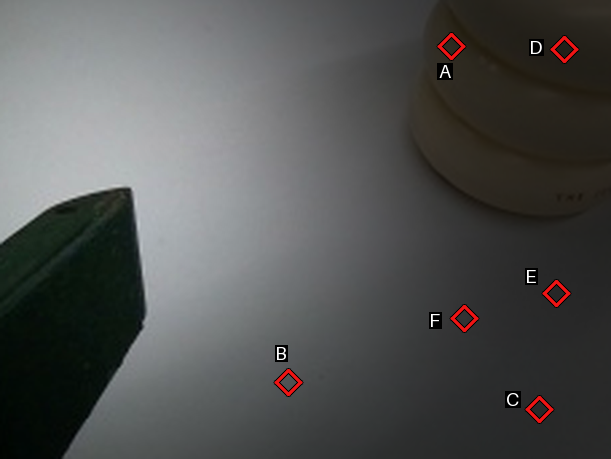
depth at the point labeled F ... 203 mm
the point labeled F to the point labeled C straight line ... 38 mm
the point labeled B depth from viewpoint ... 184 mm
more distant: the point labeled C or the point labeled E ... the point labeled E
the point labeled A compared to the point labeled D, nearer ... the point labeled D
